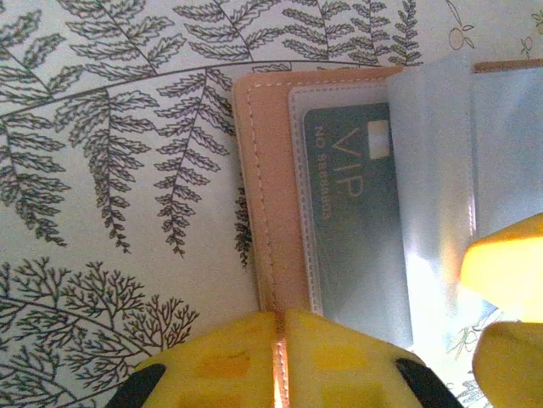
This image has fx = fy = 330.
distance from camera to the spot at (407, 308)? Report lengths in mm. About 115 millimetres.
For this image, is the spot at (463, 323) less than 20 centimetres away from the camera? Yep
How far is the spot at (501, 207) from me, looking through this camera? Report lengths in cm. It's about 13.3 centimetres away.
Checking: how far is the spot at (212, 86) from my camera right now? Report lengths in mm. I'd say 81 millimetres.
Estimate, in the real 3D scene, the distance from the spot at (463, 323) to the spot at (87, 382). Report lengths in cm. ~12.5 centimetres
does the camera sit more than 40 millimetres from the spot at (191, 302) Yep
